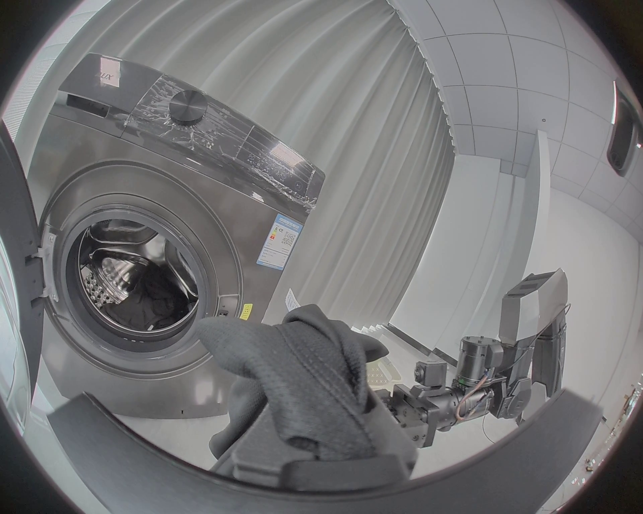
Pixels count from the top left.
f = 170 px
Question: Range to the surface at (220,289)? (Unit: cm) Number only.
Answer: 31.6

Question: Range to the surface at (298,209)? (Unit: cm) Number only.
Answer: 35.0

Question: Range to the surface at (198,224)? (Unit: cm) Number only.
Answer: 25.5

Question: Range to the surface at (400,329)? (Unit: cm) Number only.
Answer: 217.9

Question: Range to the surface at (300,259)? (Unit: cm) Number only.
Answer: 98.8

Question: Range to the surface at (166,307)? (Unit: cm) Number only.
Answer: 40.1

